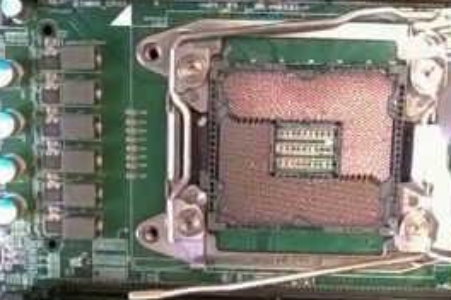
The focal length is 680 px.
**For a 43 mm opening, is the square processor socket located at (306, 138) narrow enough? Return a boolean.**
False

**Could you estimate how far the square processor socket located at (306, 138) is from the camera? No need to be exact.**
21 cm.

